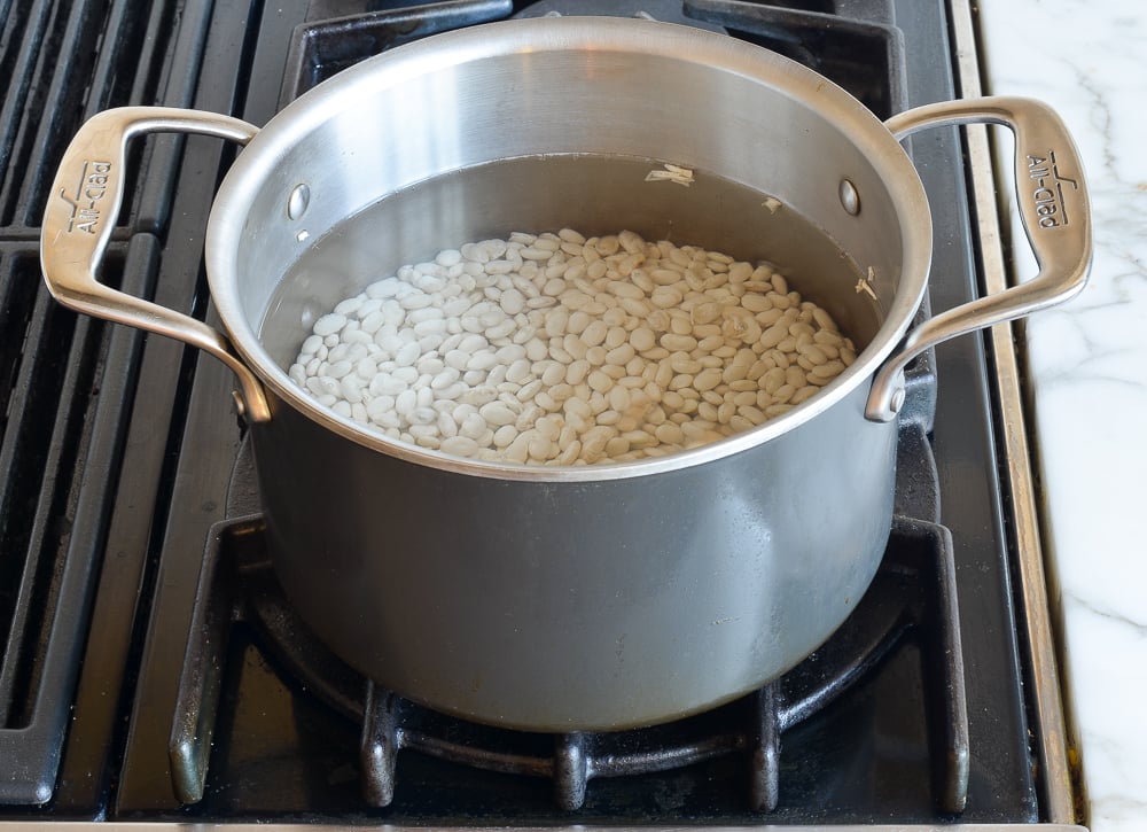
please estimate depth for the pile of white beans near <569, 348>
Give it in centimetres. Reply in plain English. Seen from the camera, the pile of white beans near <569, 348> lies at a depth of 84.9 cm.
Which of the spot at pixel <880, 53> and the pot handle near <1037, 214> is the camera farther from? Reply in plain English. Out of the spot at pixel <880, 53> and the pot handle near <1037, 214>, the one further from the camera is the spot at pixel <880, 53>.
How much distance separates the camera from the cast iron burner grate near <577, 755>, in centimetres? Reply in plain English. The distance from the camera to the cast iron burner grate near <577, 755> is 74.4 cm.
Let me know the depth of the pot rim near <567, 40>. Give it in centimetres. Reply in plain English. The range from the camera to the pot rim near <567, 40> is 82.7 cm.
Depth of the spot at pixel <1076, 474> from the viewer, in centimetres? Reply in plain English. The spot at pixel <1076, 474> sits 85.7 cm from the camera.
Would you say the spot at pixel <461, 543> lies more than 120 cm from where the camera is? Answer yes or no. No
